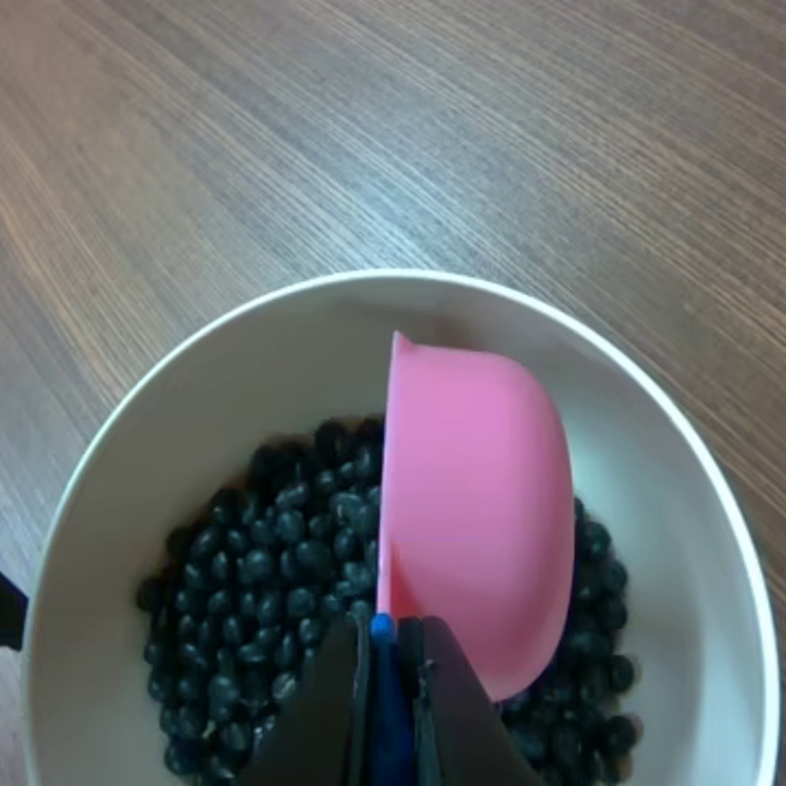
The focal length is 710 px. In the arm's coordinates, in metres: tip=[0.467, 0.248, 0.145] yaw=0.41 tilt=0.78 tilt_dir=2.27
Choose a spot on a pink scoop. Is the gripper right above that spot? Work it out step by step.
Pink scoop: pixel (479, 487)
Spot straight below the gripper: (391, 651)
Error right in the picture: about 0.009 m
Error up in the picture: about 0.026 m
Picture right, in the arm's axes = (cos(yaw), sin(yaw)) = (cos(0.41), sin(0.41)) = (0.917, 0.399)
Picture up, in the arm's axes = (-sin(yaw), cos(yaw)) = (-0.399, 0.917)
Move = error right * picture right + error up * picture up = 0.009 * (0.917, 0.399) + 0.026 * (-0.399, 0.917) = (-0.002, 0.027) m
Target = tip + move = (0.467, 0.248) + (-0.002, 0.027) = (0.465, 0.275) m
Distance to move = sqrt((-0.002)^2 + 0.027^2) = 0.027 m
Lined up (within 0.02 m)? 0.027 >= 0.02, so no
